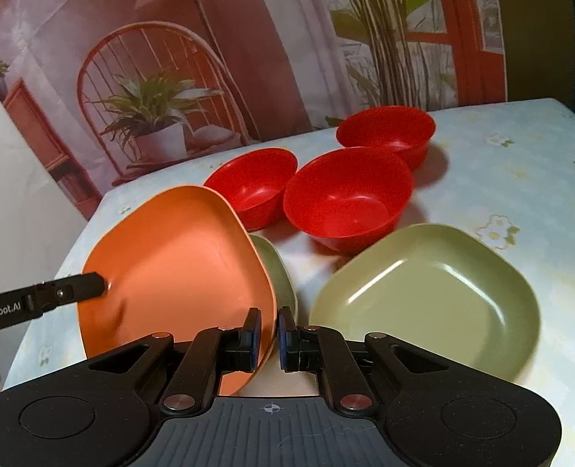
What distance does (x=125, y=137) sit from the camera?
63.6 centimetres

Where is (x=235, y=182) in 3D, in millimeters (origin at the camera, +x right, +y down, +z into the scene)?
(-66, -65, 375)

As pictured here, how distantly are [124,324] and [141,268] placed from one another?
0.141 ft

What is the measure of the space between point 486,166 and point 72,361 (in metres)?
0.56

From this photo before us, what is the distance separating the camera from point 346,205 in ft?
1.01

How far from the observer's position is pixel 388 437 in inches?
1.74

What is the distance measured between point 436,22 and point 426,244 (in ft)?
1.30

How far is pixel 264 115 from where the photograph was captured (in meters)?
0.57

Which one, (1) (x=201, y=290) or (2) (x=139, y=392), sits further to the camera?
(1) (x=201, y=290)

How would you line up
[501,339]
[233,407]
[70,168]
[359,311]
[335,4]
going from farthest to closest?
[70,168], [335,4], [359,311], [501,339], [233,407]

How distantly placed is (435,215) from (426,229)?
0.200ft

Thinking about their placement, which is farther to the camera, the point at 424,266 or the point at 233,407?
the point at 424,266

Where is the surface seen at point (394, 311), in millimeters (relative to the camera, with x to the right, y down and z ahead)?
(81, 58, 211)

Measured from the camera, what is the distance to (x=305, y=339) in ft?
0.32

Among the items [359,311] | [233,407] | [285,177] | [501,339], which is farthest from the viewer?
[285,177]

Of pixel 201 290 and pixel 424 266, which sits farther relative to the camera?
pixel 424 266

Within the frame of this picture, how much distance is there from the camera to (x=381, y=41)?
408 millimetres

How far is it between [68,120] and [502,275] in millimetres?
914

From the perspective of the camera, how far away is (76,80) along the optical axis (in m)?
0.51

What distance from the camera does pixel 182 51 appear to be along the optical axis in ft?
1.53

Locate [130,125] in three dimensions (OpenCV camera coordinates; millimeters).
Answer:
(-366, -260, 606)

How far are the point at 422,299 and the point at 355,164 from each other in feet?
0.50

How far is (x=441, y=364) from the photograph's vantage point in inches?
2.65
